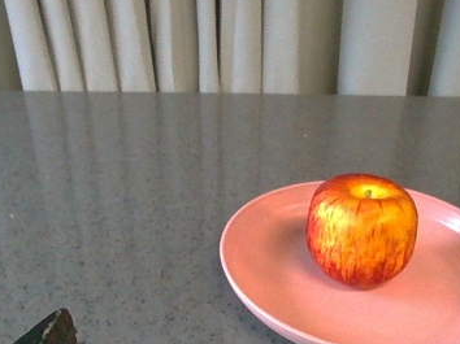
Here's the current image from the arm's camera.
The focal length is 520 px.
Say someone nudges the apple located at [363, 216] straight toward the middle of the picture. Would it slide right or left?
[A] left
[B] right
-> A
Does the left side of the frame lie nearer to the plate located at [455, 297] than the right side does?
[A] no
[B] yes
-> A
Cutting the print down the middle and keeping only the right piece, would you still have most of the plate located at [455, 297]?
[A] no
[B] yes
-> B
